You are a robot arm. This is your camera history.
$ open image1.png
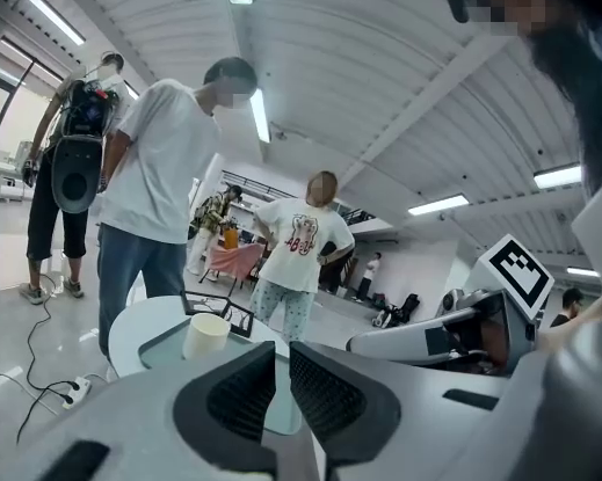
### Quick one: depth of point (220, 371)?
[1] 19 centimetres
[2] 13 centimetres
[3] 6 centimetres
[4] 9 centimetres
[3]

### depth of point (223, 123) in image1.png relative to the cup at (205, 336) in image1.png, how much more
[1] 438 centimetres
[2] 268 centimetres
[2]

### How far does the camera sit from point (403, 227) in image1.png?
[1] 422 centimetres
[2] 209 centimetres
[1]

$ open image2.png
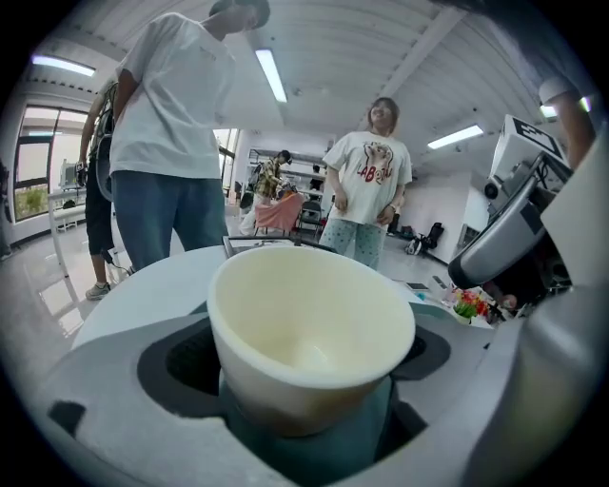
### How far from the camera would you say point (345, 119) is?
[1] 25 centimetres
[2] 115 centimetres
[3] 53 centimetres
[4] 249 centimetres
[4]

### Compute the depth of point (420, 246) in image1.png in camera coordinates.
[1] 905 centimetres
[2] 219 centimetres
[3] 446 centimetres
[3]

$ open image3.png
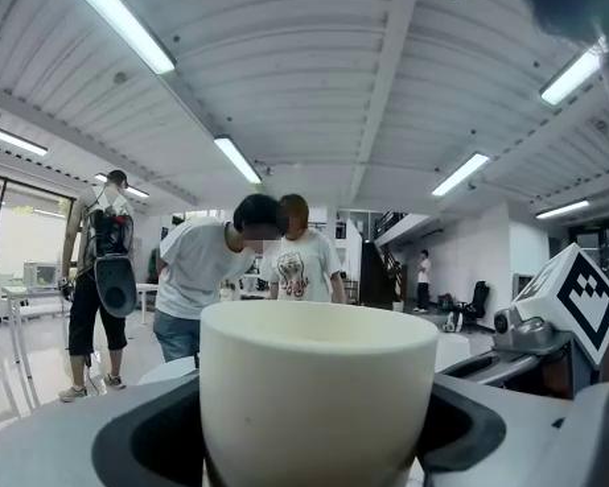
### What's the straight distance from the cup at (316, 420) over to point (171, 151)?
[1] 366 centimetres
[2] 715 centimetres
[1]

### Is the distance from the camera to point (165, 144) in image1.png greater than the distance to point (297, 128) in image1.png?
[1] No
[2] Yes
[1]

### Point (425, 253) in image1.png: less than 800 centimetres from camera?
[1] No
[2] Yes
[2]

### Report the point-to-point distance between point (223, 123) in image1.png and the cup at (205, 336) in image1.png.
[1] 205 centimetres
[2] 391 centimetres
[2]

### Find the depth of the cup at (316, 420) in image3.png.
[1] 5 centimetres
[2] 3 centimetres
[1]

